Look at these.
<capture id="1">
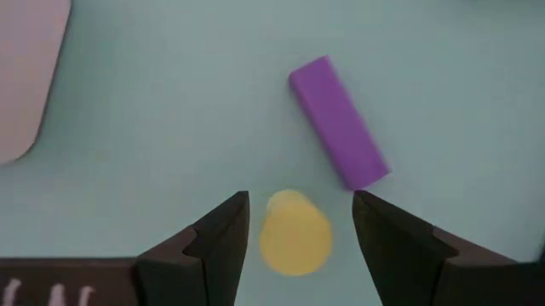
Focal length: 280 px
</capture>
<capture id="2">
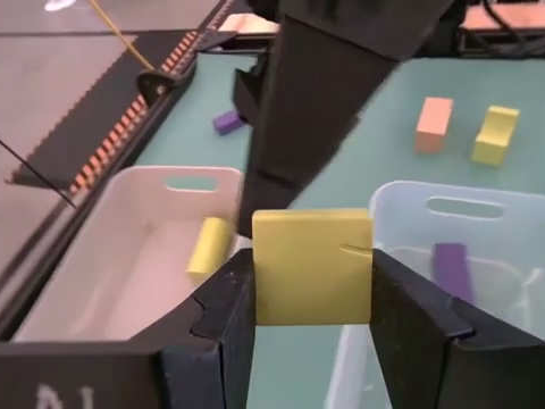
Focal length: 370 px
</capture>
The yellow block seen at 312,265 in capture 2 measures 0.030 meters across.
